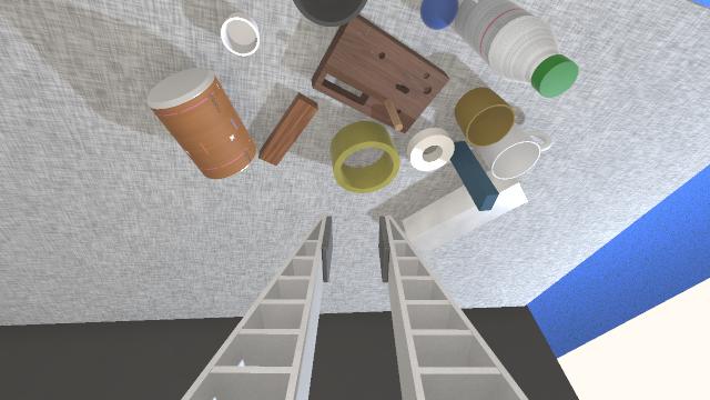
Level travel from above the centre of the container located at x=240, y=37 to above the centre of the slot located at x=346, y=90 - 126 millimeters
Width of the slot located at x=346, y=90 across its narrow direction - 15 millimeters
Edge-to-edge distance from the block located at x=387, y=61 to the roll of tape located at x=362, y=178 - 13 millimeters
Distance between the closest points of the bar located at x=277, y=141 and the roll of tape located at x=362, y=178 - 49 millimeters
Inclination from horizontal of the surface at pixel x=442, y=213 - 90°
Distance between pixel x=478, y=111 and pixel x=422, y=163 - 119 millimeters
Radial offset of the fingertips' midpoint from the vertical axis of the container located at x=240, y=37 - 76 millimeters
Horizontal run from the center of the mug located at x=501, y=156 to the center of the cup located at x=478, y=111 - 80 millimeters
